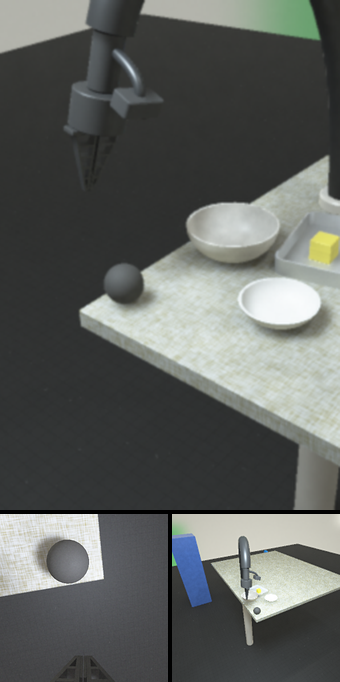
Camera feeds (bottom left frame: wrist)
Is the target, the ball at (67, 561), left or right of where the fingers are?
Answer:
left
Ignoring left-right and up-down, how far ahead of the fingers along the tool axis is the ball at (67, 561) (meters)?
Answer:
0.083 meters
